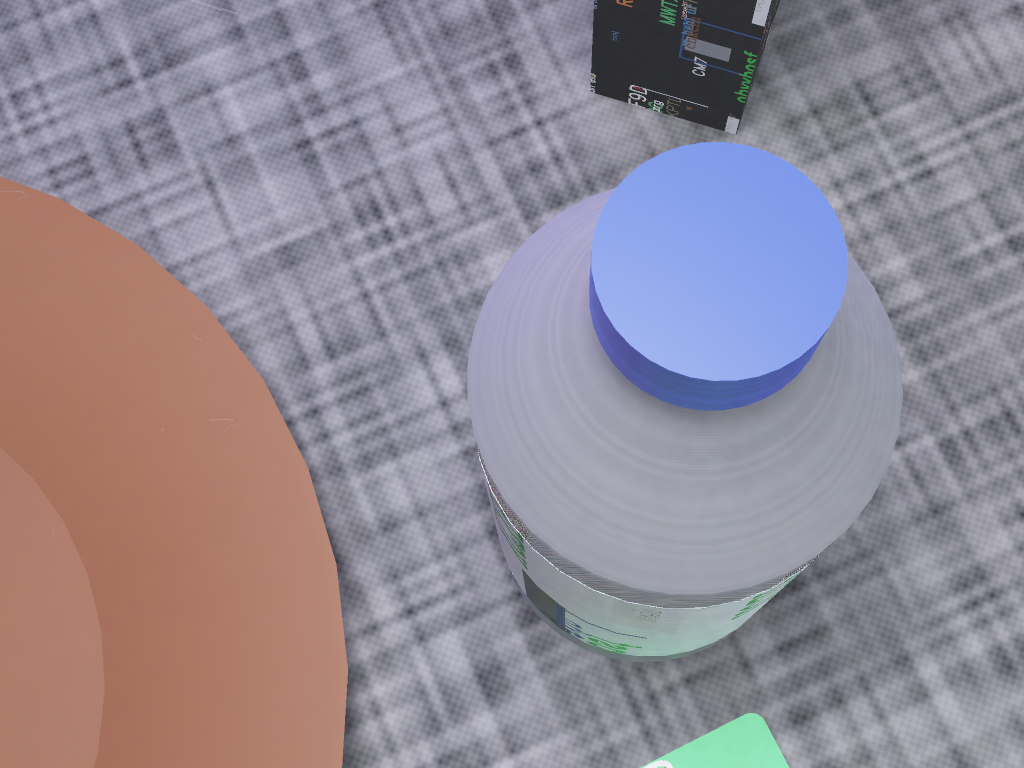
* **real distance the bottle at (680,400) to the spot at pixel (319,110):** 20.6 centimetres
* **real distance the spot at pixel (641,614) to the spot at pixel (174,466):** 13.1 centimetres
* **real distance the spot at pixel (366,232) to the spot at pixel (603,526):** 16.2 centimetres
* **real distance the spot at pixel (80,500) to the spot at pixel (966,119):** 23.1 centimetres
